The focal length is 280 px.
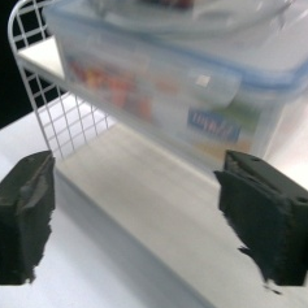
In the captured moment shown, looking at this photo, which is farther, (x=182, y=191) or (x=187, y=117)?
(x=182, y=191)

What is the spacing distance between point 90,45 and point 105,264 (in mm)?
258

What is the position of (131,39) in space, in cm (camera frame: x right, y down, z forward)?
(-1.3, -6.6, 16.4)

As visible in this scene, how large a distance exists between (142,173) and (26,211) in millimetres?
349

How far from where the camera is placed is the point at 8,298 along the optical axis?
12.06 inches

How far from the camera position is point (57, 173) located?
1.427 ft

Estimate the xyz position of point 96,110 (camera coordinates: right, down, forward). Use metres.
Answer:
(-0.115, -0.086, 0.558)

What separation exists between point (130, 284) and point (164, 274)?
0.133 ft

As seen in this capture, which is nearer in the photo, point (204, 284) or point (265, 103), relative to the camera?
point (265, 103)

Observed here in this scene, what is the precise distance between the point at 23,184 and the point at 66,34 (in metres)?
0.157

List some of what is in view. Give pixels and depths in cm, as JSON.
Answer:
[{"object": "basket", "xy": [60, 116], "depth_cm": 54.8}, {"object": "box", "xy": [202, 82], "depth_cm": 14.6}]

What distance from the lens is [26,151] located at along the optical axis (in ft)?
1.574

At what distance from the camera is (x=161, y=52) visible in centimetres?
15.4

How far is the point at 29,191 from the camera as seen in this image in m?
0.079

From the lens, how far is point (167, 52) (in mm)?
152

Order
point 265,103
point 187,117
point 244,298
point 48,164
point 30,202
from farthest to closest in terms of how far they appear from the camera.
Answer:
1. point 244,298
2. point 187,117
3. point 265,103
4. point 48,164
5. point 30,202

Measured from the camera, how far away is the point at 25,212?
0.244 feet

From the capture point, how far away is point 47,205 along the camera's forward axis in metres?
0.092
